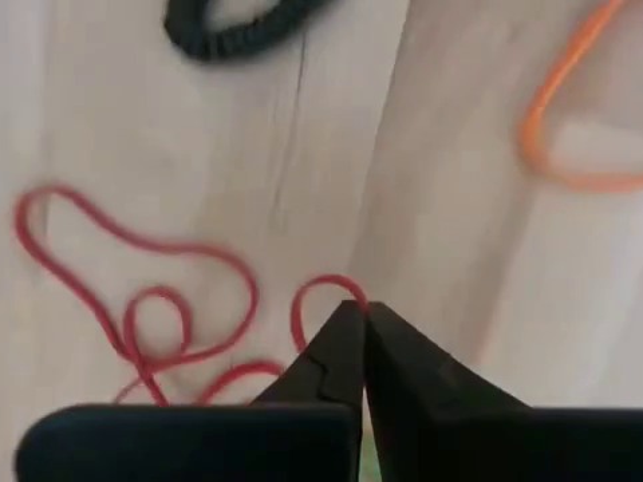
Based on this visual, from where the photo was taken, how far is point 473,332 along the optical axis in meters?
0.14

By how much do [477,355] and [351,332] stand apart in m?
0.08

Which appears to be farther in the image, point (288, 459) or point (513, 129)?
point (513, 129)

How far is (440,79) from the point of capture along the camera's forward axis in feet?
0.41

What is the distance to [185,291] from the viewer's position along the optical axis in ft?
0.46

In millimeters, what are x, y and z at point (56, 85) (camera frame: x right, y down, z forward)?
(-77, -45, 126)

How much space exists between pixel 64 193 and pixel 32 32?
0.150 ft

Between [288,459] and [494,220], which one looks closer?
[288,459]

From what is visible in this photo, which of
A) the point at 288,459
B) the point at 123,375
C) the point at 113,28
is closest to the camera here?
the point at 288,459

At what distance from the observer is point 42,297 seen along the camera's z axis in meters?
0.14

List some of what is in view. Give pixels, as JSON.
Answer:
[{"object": "black coiled band", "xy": [243, 27]}, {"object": "thin red rubber band", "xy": [170, 315]}, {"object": "orange band", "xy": [632, 109]}]

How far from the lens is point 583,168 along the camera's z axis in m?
0.13

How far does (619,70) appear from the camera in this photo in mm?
124

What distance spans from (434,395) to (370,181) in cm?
8.1

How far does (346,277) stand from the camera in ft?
0.45

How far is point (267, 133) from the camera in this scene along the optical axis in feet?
0.42

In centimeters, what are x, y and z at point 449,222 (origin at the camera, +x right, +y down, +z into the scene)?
(4.0, -0.6, 13.3)

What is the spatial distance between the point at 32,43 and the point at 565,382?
0.20m
